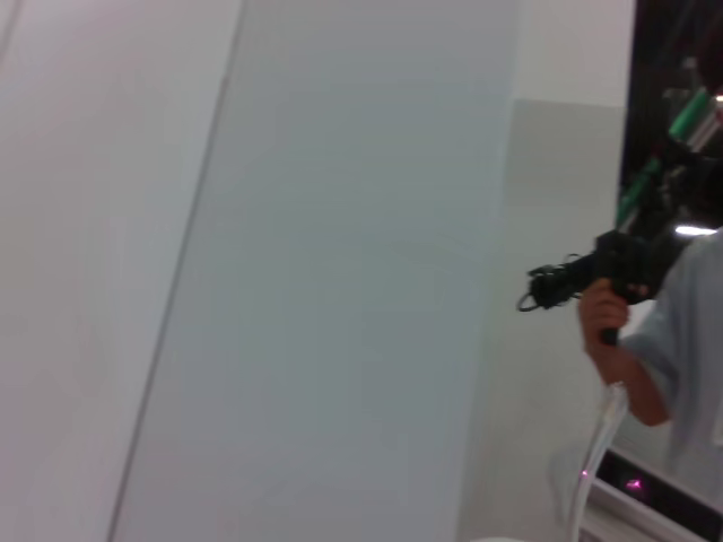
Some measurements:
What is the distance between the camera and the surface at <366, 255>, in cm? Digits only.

87.3

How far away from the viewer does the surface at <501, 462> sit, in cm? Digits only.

176.4

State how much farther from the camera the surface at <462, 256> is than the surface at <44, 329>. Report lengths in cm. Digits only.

23.5

